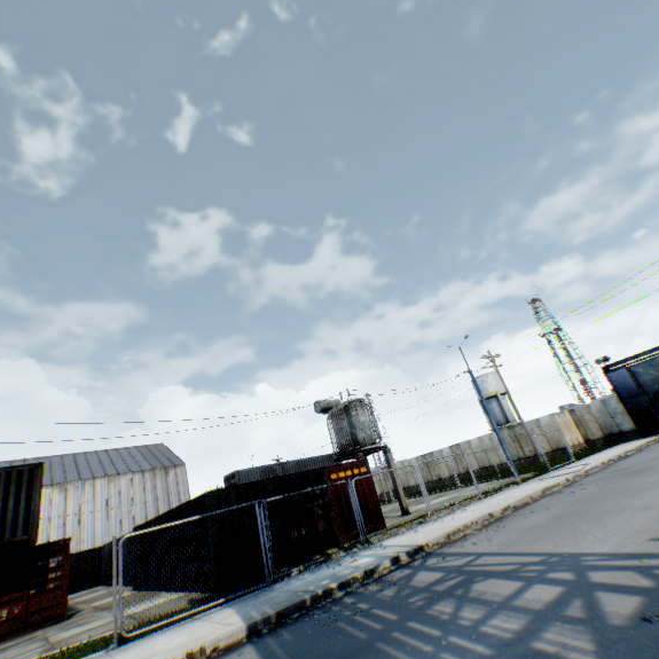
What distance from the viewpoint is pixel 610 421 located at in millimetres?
31868

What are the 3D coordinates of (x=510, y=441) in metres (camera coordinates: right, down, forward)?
(16.89, 10.59, 34.96)

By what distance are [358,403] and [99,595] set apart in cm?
1942

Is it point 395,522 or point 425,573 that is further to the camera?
point 395,522

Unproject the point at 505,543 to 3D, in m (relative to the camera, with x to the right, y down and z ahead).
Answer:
(4.18, 5.11, 8.94)

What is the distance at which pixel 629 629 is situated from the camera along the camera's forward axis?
3952 mm

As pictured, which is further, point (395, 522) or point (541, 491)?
point (395, 522)

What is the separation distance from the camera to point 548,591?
5.47m

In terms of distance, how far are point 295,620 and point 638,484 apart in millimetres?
11425

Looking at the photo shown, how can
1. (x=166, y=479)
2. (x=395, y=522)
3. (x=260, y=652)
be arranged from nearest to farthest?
(x=260, y=652), (x=395, y=522), (x=166, y=479)

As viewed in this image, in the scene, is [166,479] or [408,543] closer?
[408,543]

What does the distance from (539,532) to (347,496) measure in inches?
341

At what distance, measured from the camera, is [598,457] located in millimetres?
22929

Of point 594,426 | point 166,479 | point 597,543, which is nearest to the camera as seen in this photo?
point 597,543

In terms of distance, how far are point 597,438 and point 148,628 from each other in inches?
1436

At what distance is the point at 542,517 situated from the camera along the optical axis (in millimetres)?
10846

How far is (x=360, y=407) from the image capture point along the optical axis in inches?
853

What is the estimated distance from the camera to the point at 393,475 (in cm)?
2065

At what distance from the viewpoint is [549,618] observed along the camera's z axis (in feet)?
15.3

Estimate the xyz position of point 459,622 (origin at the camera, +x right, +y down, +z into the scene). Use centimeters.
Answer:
(179, 408, 524)

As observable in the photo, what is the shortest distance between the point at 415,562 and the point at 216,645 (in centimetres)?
507

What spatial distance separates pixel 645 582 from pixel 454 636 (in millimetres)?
2580

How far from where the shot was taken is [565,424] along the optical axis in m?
32.9
